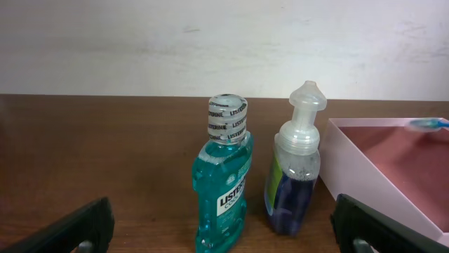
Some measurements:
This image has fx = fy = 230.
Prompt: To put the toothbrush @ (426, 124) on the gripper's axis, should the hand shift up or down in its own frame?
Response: down

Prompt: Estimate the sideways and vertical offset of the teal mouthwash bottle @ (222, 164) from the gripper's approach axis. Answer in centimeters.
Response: left by 0.2 centimeters and down by 3.4 centimeters

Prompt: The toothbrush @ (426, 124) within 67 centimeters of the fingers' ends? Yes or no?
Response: yes

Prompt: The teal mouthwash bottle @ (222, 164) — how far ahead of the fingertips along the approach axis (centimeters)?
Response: 7.9 centimeters

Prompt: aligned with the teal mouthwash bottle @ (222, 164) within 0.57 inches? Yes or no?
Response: no

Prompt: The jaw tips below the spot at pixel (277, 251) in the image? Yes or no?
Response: no

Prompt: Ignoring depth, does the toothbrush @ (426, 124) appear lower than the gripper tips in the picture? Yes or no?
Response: no

